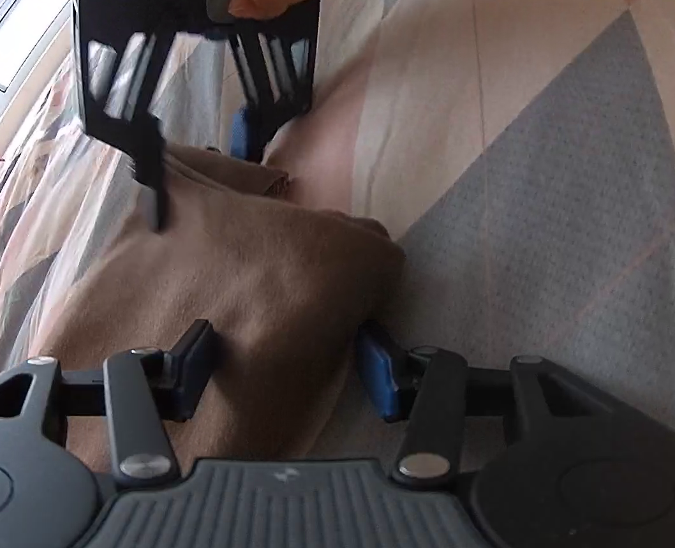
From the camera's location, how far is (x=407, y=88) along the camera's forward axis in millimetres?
160

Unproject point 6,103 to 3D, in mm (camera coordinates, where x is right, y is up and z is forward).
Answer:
(-1676, 830, 1881)

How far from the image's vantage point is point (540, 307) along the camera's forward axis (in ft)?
0.336

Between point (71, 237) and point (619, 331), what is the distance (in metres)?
0.363

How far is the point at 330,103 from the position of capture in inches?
7.92

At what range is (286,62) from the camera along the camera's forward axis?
0.716 ft

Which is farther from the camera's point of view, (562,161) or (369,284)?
(369,284)

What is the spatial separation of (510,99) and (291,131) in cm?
12.4

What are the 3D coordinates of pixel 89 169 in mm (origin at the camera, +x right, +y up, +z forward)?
(-225, 91, 383)

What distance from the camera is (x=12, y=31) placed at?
180.2cm

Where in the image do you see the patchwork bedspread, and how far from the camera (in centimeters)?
(550, 204), 10.6 centimeters

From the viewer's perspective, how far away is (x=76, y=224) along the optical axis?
32.7 centimetres

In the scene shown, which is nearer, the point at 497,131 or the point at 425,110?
the point at 497,131

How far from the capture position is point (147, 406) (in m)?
0.077

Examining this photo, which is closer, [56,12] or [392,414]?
[392,414]

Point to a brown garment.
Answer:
[244, 280]

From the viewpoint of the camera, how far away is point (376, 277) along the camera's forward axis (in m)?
0.136

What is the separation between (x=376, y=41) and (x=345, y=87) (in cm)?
2.5

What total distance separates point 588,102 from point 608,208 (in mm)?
31
